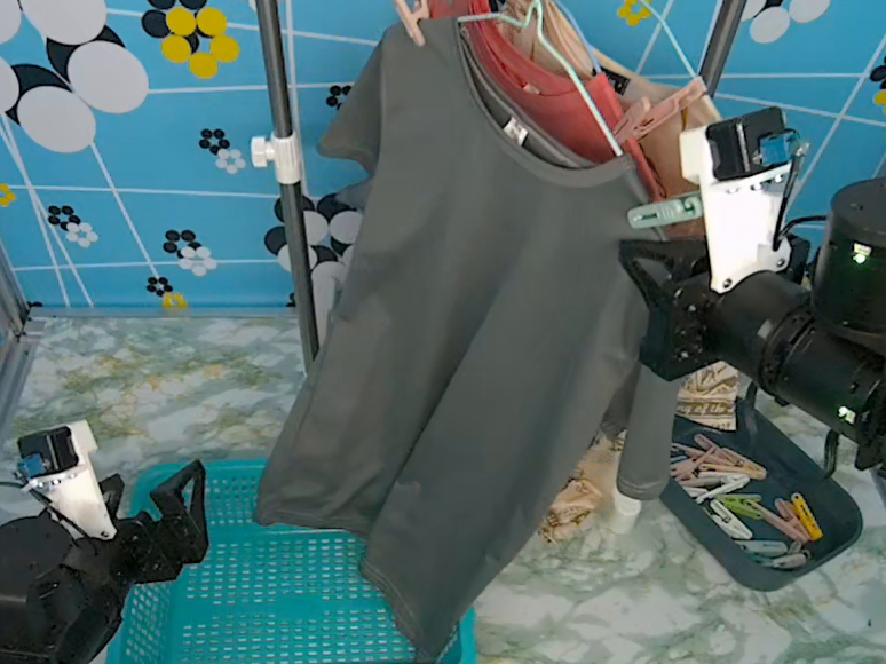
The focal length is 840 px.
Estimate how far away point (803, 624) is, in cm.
92.8
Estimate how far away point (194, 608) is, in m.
0.932
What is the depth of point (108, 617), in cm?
61.1
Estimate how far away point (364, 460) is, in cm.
94.8
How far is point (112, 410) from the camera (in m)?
1.126
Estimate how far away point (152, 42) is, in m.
0.958
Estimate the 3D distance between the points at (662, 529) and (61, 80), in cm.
88.9
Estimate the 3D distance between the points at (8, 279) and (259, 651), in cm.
66.6
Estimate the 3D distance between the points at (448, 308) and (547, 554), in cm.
36.9
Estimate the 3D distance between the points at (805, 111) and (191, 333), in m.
0.853
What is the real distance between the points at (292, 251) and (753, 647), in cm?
66.4
